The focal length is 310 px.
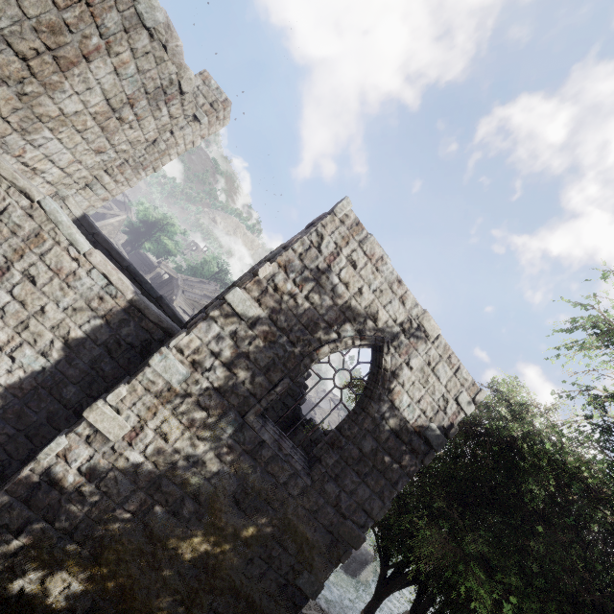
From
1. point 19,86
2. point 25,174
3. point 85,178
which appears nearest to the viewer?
point 19,86

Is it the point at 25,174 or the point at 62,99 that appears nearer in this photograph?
the point at 62,99

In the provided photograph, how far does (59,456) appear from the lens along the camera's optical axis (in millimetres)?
5102

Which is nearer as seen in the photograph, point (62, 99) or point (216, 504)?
point (216, 504)

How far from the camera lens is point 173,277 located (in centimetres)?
4003

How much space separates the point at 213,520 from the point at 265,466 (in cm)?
133

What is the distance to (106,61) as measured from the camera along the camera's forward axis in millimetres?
6352

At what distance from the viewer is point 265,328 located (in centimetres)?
609

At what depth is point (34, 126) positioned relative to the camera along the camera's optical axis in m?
6.47

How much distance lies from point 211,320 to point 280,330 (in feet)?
4.41

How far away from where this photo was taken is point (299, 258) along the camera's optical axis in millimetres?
6266

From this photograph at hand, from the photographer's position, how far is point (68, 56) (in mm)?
5723

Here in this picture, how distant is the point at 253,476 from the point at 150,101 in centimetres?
959

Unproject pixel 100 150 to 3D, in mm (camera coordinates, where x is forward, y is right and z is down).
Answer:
(8461, -5698, -4323)

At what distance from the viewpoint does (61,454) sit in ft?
16.8

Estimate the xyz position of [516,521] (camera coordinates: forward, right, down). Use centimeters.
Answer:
(694, 474, 485)

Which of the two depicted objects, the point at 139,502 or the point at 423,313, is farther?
the point at 423,313

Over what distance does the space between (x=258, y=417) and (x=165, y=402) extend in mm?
1762

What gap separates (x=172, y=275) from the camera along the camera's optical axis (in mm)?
38719

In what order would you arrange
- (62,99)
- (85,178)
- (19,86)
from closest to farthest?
(19,86), (62,99), (85,178)

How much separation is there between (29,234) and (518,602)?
11552mm

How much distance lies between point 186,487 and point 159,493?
0.45 m

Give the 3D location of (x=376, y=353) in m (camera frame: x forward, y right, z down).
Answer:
(7.01, 1.59, 1.06)
